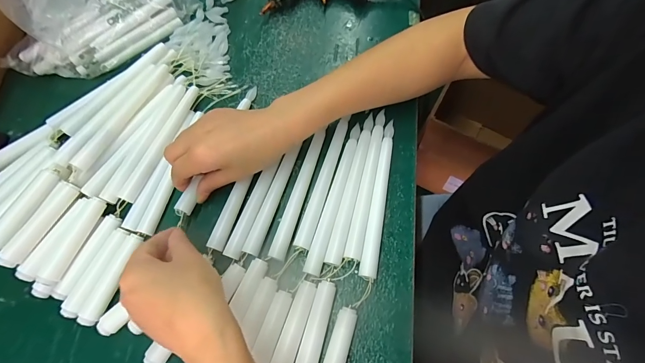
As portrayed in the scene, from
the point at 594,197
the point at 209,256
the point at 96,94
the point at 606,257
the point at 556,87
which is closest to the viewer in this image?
the point at 606,257

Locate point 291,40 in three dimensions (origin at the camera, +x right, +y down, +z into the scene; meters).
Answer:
(-0.041, -0.185, 0.426)

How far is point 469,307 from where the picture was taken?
15.63 inches

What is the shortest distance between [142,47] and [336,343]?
0.423 metres

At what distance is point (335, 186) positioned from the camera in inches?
13.66

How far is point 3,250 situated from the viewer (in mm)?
296

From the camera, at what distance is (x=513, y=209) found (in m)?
0.351

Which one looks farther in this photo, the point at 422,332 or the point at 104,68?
the point at 422,332

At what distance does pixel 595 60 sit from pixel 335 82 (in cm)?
19.5

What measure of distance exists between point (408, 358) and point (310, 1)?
1.466 feet

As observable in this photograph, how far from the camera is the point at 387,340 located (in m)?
0.294

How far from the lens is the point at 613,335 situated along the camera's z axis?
18.7cm

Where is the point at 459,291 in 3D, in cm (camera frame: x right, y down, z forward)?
(18.4, 14.8, 43.5)

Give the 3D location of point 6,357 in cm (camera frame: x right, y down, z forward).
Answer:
(-30.0, 16.7, 30.9)

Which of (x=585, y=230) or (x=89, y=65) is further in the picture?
(x=89, y=65)

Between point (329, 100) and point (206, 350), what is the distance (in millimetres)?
225

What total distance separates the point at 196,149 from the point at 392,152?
0.198 m

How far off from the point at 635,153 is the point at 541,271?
4.55 inches

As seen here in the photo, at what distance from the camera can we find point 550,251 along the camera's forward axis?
0.258 m

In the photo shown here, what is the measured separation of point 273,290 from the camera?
30.6 cm

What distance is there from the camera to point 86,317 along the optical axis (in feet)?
0.991

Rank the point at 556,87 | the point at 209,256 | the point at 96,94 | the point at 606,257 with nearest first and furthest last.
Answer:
1. the point at 606,257
2. the point at 556,87
3. the point at 209,256
4. the point at 96,94
